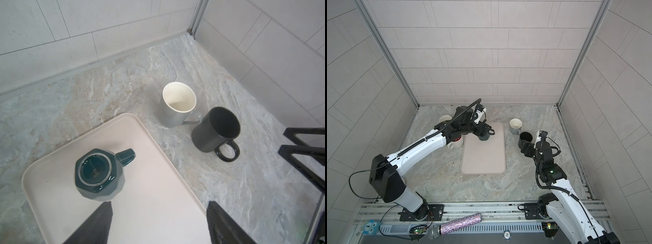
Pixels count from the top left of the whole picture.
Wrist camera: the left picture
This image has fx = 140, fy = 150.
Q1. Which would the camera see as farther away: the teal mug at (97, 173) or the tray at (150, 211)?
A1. the tray

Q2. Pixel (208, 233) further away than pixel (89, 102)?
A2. no

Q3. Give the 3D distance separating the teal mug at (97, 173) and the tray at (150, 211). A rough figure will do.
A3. 0.16 metres

